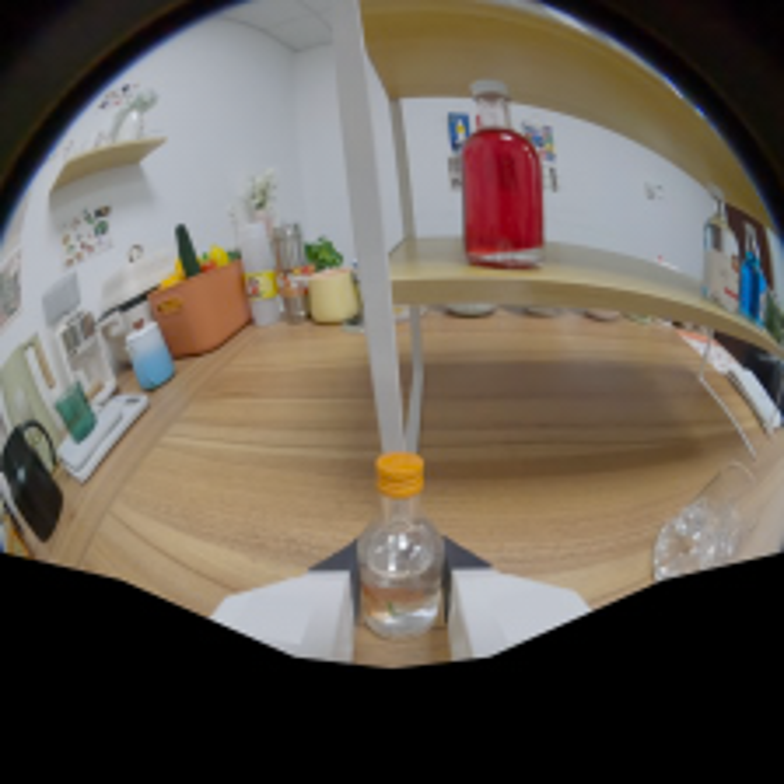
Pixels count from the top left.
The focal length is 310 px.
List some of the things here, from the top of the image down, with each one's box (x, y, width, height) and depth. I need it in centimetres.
red liquid bottle: [462, 80, 80, 190]; 9.4 cm
wooden shelf: [388, 238, 396, 119]; 12.0 cm
green potted plant: [304, 238, 39, 35]; 118.0 cm
orange storage basket: [147, 262, 105, 95]; 46.9 cm
yellow pot: [308, 270, 52, 52]; 51.2 cm
clear glass: [284, 287, 24, 39]; 54.2 cm

